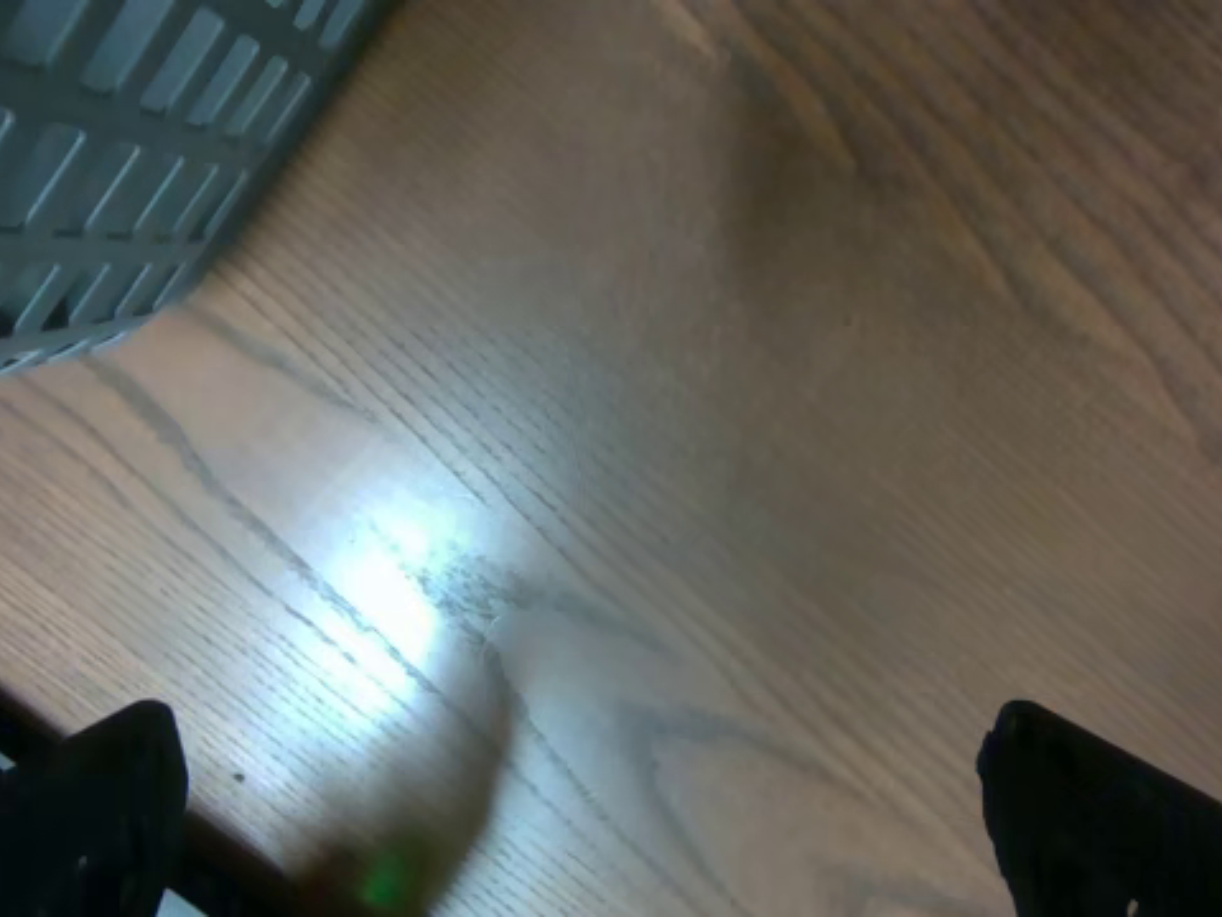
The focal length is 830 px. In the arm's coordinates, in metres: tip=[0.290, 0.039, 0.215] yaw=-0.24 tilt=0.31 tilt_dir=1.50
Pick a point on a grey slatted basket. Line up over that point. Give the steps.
Grey slatted basket: at (21, 151)
Spot straight below the gripper: (603, 459)
Offset right in the picture ≈ -0.116 m
Offset up in the picture ≈ 0.084 m
Picture right, in the arm's axes = (cos(yaw), sin(yaw)) = (cos(-0.24), sin(-0.24)) = (0.971, -0.238)
Picture up, in the arm's axes = (-sin(yaw), cos(yaw)) = (0.238, 0.971)
Move = offset right · picture right + offset up · picture up = -0.116 · (0.971, -0.238) + 0.084 · (0.238, 0.971) = (-0.093, 0.109) m
Target = tip + move = (0.290, 0.039) + (-0.093, 0.109) = (0.197, 0.148) m
Distance to move = √((-0.093)² + 0.109²) = 0.143 m
Already lined up (within 0.02 m)? 0.143 ≥ 0.02, so no
